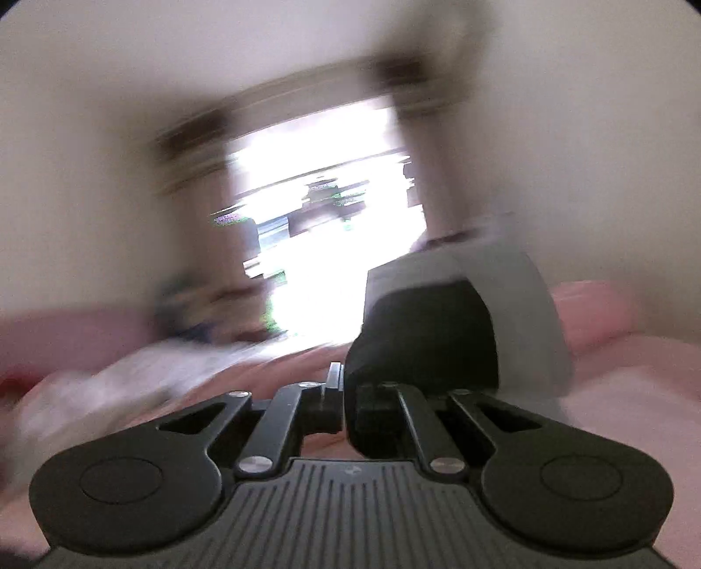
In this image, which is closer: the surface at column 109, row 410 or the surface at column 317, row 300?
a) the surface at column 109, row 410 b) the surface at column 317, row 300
a)
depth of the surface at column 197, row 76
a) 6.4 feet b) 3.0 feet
a)
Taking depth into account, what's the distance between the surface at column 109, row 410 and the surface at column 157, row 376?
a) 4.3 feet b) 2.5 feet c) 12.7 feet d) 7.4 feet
b)
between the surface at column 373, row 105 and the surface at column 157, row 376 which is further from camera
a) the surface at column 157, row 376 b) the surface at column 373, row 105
b)
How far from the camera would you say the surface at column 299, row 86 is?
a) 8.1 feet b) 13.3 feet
a)
